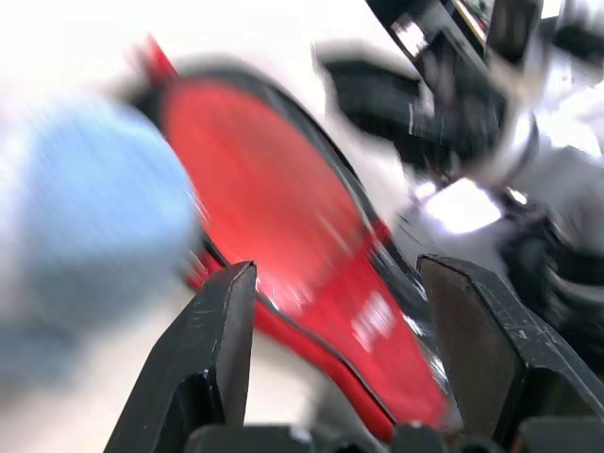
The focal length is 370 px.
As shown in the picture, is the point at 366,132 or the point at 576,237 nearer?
the point at 366,132

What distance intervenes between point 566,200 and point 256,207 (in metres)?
0.23

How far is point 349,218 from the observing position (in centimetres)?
30.9

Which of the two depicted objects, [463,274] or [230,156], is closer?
[463,274]

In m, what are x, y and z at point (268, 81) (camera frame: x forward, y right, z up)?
(0.320, -0.029, 0.127)

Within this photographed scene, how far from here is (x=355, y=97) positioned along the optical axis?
18.8 cm

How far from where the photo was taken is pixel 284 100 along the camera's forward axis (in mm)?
320

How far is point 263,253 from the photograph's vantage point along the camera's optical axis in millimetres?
225

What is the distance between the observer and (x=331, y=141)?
353 millimetres

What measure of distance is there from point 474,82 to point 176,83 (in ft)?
0.57

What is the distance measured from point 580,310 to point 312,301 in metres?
0.27

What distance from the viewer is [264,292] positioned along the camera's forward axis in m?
0.21

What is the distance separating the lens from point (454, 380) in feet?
0.27

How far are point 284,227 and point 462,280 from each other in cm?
17.4

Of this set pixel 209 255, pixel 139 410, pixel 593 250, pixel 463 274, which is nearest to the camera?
pixel 139 410

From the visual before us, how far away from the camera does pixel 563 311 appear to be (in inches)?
13.47

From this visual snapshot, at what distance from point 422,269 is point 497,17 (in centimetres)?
16.0

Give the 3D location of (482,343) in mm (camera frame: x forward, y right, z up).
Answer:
(71, 35, -22)

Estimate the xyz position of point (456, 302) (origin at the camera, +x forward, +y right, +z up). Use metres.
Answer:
(0.084, 0.035, -0.017)

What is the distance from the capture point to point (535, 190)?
259 millimetres

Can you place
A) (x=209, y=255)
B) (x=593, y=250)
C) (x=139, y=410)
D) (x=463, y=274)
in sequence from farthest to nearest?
(x=593, y=250)
(x=209, y=255)
(x=463, y=274)
(x=139, y=410)

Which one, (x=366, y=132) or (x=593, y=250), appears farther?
(x=593, y=250)

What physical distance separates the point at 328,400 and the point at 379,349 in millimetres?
44
